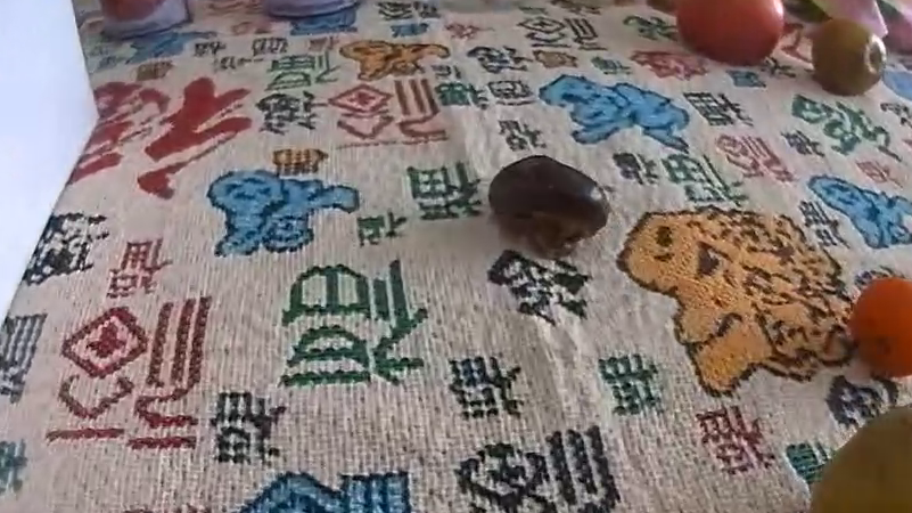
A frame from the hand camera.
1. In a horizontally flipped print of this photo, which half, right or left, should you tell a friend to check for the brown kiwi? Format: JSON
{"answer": "left"}
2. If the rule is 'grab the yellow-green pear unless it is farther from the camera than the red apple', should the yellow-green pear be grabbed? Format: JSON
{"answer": "yes"}
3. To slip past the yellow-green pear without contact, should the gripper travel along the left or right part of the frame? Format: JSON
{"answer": "left"}
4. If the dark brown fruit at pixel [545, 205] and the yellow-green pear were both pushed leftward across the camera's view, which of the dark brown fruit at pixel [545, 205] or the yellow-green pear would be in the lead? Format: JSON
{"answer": "the dark brown fruit"}
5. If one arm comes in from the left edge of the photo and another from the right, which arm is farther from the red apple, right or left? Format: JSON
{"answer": "left"}
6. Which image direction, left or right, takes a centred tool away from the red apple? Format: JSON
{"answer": "left"}
